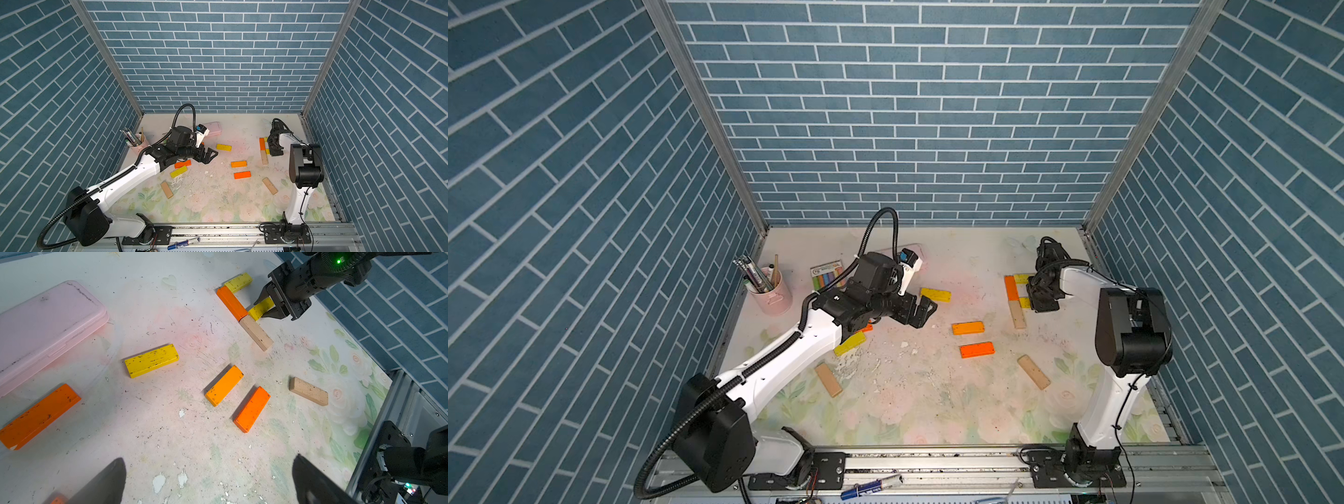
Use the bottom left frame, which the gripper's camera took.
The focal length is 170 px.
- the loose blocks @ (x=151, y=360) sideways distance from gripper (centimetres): 10.1 to the left
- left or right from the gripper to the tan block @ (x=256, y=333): right
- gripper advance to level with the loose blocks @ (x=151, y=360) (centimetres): 20.5
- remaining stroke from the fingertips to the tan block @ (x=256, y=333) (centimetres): 30.8
